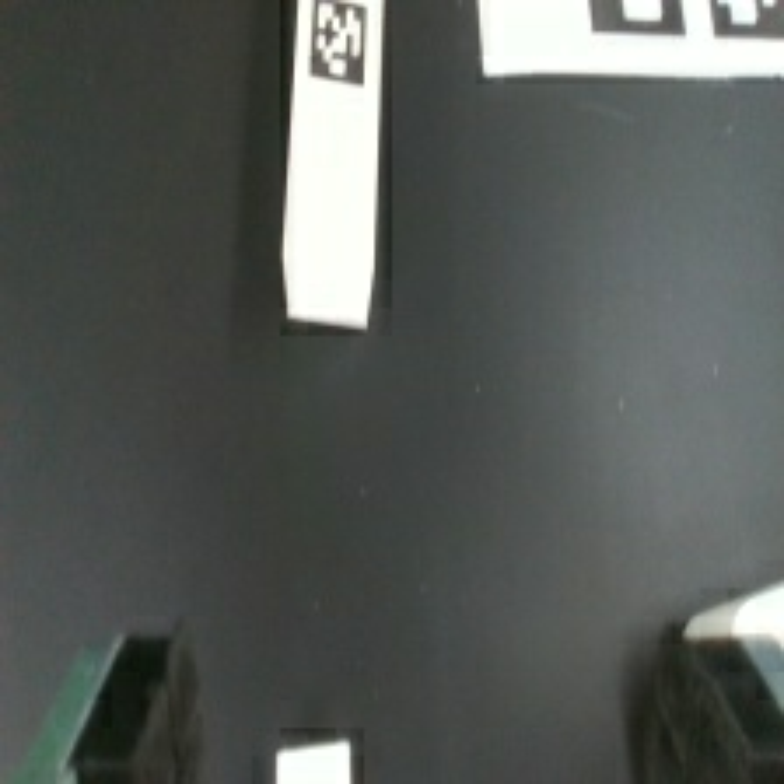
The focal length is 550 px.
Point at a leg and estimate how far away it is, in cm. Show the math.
Pixel: (334, 159)
Opposite edges: (290, 161), (377, 165)
Span in pixels = sqrt((377 - 290)^2 + (165 - 161)^2) = 87 px
Actual span ≈ 3.1 cm
Distance = focal length * actual span / span in pixels = 550 * 3.1 / 87 = 19.6 cm
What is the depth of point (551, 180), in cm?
23.6
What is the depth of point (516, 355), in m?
0.220
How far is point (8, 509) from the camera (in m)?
0.188
